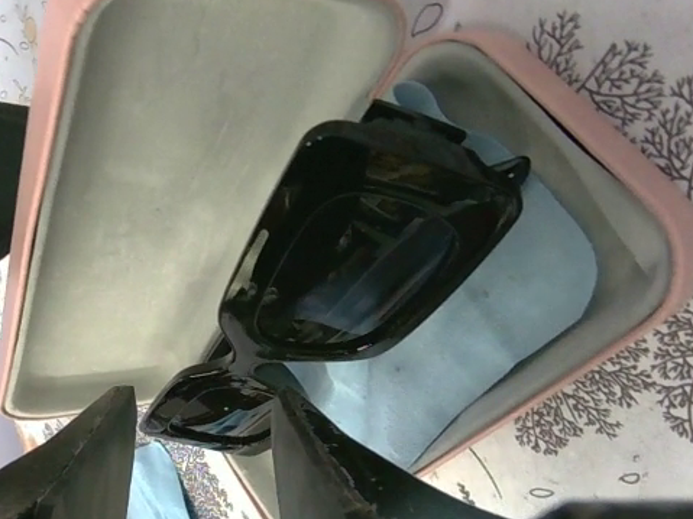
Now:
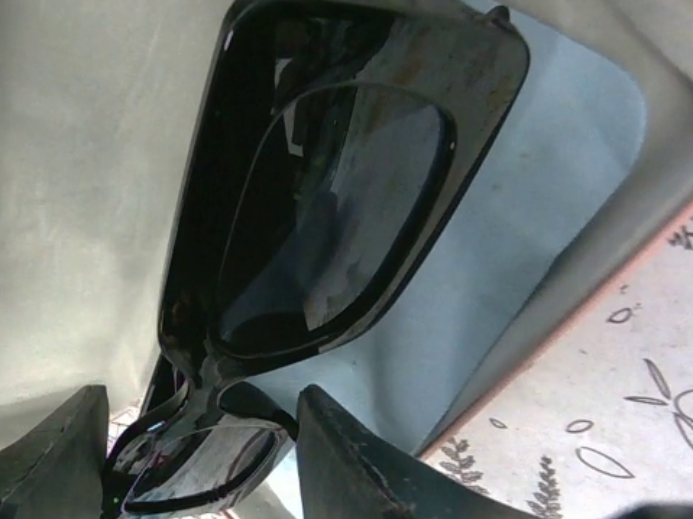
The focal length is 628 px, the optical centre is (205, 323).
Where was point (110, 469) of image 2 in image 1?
moved
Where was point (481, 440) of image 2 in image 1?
out of view
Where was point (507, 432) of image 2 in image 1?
out of view
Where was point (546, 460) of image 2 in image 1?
out of view
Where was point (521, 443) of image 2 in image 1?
out of view
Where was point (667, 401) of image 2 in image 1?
out of view
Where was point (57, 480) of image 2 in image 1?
on the gripper
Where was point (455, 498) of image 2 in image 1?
on the gripper
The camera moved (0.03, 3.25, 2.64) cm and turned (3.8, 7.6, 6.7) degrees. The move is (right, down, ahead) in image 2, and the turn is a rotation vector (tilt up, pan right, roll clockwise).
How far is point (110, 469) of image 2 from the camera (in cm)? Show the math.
Match in image 1: it moved, so can't triangulate
Depth by eye ≈ 13.1 cm
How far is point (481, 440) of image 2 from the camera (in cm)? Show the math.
Match in image 1: out of view, so can't triangulate
Depth by eye ≈ 13.8 cm
